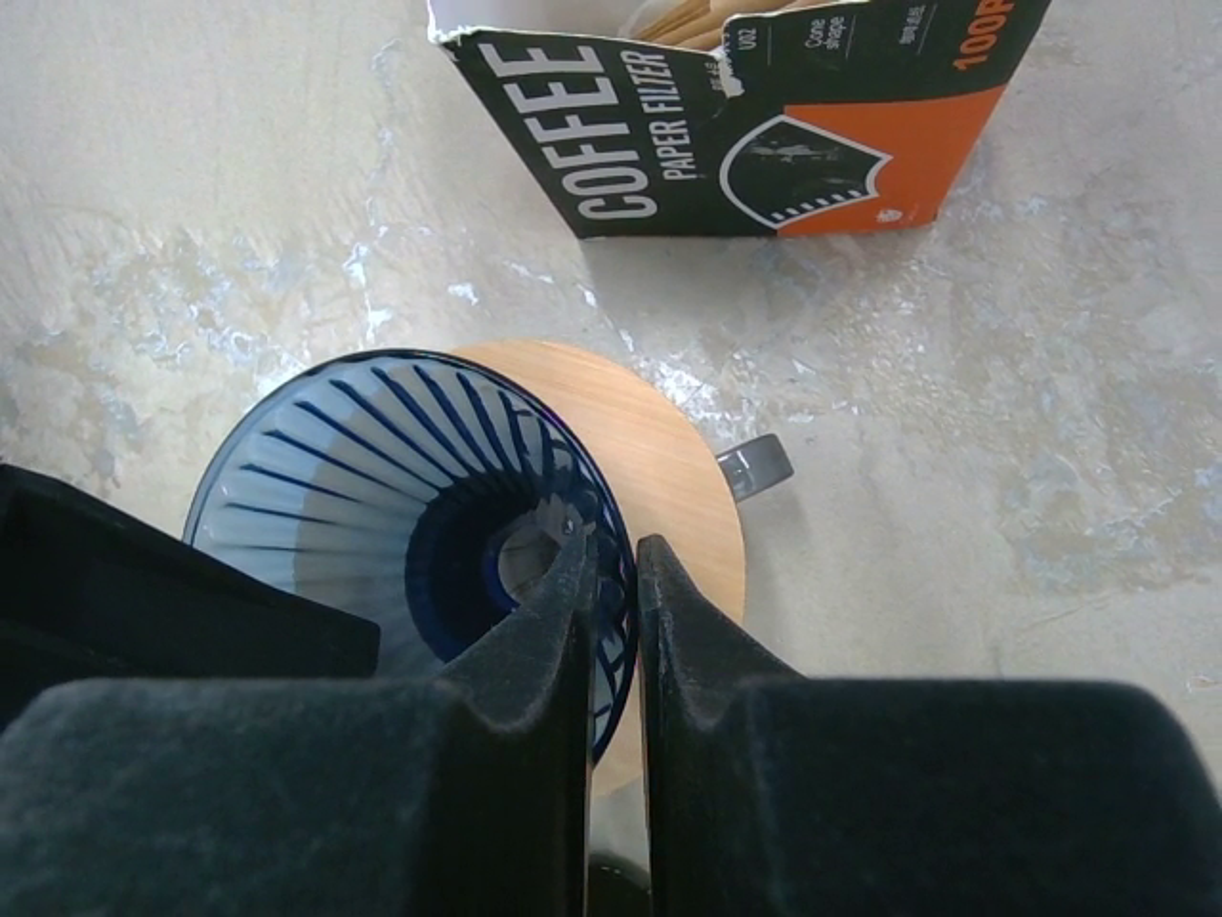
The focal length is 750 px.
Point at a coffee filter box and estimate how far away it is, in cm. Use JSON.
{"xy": [833, 119], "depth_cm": 19.6}
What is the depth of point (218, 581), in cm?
14.2
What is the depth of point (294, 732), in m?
0.033
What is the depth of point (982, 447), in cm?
26.4
